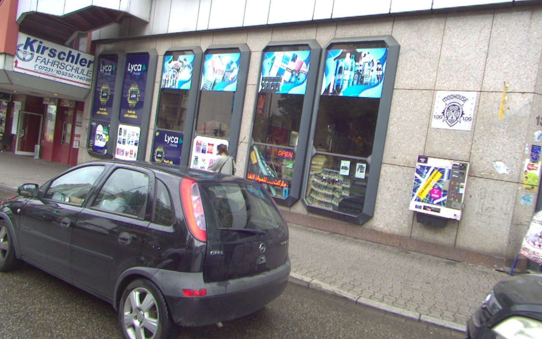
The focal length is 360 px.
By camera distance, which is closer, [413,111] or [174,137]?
[413,111]

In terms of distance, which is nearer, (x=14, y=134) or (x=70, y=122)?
(x=70, y=122)

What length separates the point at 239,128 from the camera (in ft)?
32.3

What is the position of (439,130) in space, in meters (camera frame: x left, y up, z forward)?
(-3.25, 0.73, 6.87)

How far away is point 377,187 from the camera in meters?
7.49

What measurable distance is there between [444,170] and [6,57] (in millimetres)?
13606

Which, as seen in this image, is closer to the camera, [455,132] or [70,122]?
[455,132]

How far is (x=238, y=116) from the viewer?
387 inches

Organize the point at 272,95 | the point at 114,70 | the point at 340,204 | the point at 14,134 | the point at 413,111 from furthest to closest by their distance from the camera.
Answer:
the point at 14,134
the point at 114,70
the point at 272,95
the point at 340,204
the point at 413,111

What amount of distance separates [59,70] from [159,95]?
15.6 ft

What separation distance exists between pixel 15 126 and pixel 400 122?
63.3 ft

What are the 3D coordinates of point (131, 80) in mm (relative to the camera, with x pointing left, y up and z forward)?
(4818, 2948, 12861)

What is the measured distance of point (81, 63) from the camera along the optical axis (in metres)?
14.3

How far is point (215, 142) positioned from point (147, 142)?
3.25 meters

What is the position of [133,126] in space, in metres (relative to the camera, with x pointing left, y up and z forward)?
(4.66, 1.40, 12.63)

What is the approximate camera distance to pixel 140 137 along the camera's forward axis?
40.7 ft

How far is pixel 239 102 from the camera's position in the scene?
32.2 ft

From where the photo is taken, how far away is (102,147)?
13.8 metres

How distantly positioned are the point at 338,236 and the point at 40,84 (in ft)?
39.3

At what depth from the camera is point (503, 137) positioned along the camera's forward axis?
6235 millimetres

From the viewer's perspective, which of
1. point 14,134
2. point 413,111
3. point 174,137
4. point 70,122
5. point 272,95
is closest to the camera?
point 413,111

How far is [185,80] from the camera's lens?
11.2 metres

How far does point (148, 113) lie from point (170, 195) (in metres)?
10.1
